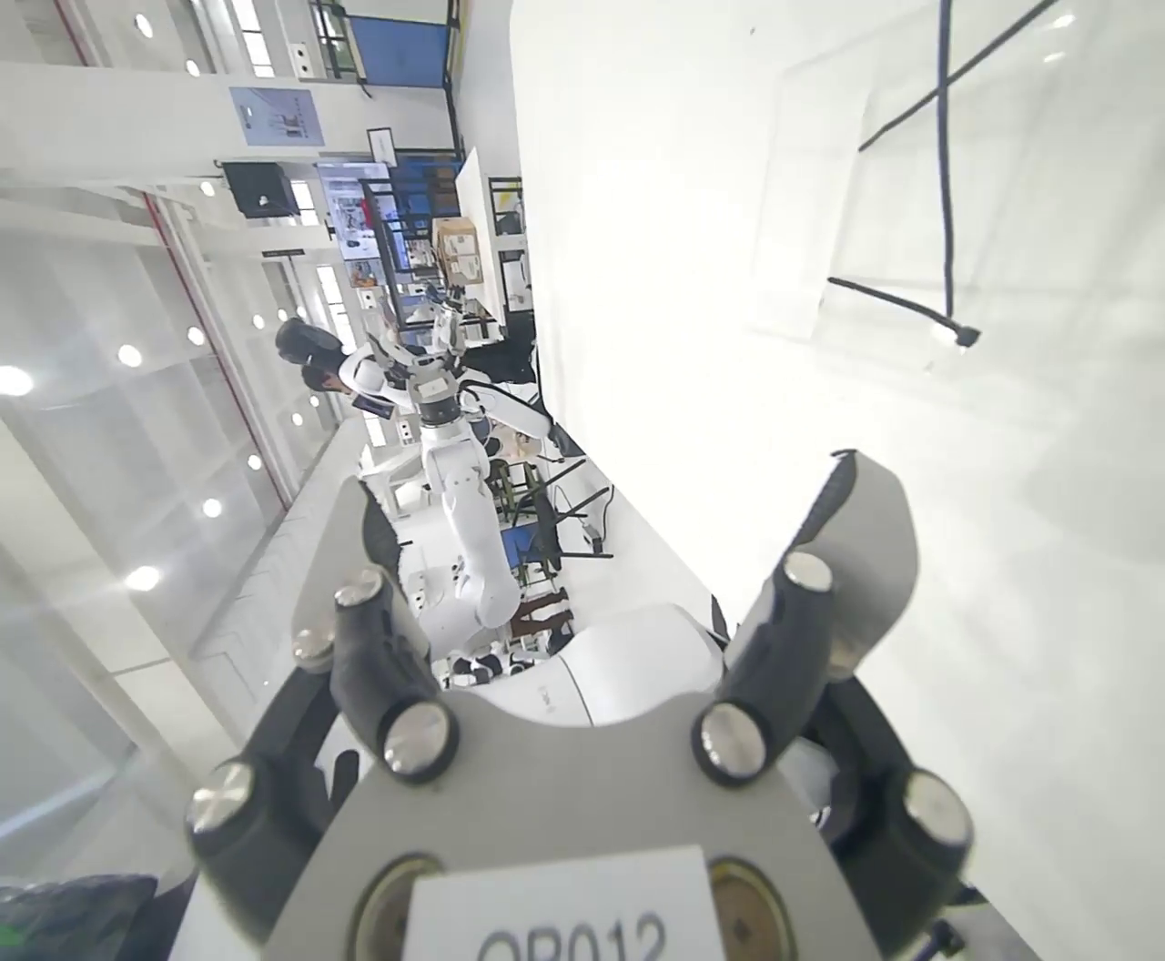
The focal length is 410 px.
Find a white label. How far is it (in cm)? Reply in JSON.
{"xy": [644, 905], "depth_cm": 4.3}
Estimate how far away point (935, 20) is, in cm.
13.6
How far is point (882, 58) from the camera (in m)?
0.154
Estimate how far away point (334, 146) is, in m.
3.720
